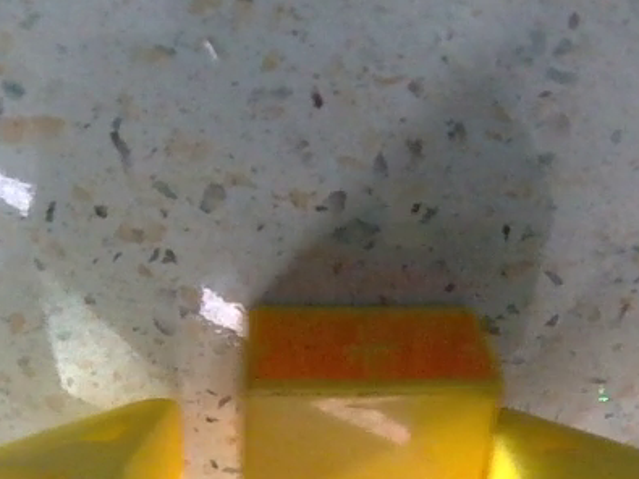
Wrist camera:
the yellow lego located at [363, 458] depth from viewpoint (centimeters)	8.1
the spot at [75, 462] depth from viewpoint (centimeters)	7.2
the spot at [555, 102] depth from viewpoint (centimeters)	7.4
